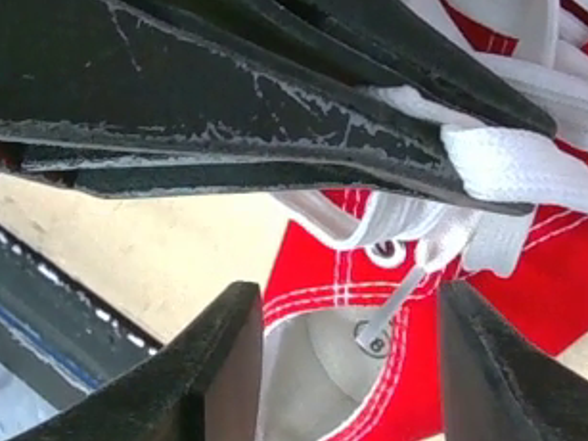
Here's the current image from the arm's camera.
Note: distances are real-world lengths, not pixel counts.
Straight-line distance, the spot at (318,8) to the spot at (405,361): 4.3 inches.
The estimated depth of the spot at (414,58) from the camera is 4.3 inches.
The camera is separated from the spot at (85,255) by 14.8 inches.
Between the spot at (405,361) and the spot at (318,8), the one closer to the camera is the spot at (318,8).
